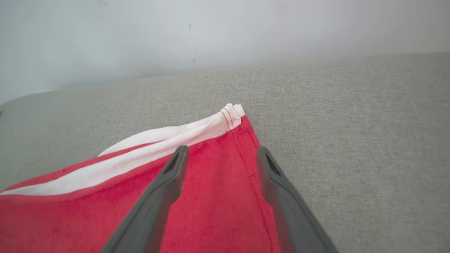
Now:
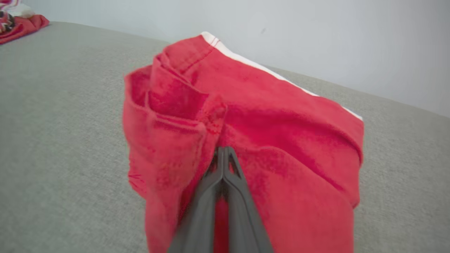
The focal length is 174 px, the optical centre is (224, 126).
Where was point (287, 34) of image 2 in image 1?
[229, 24]
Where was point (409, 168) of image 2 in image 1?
[358, 180]
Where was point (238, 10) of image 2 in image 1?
[168, 19]
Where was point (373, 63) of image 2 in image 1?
[334, 21]
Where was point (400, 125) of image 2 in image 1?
[358, 116]
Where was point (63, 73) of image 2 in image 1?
[35, 176]
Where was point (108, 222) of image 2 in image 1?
out of view
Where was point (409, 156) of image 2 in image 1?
[362, 162]
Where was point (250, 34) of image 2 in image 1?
[193, 36]
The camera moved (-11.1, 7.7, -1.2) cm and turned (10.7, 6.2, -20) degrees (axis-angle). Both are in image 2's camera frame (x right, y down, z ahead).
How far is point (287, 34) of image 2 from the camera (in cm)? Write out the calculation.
Same point in image 1: (229, 24)
Lens distortion: small
With the camera's turn undone = (229, 24) rotated by (-10.7, -6.2, 20) degrees = (237, 68)
Shift in x = 237 - 287 = -50 px
Pixels from centre = 237 - 224 = 13 px
Depth = (focal length * move right - pixels from centre * move ahead) / shift = (174 * (-11.1) - 13 * (-1.2)) / (-50) = (-1931.4 - (-15.6)) / (-50) = -1915.8 / (-50) = 38.3 cm
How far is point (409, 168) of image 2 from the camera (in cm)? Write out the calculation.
Same point in image 1: (358, 180)
Lens distortion: too large to triangulate
Depth: about 17.1 cm
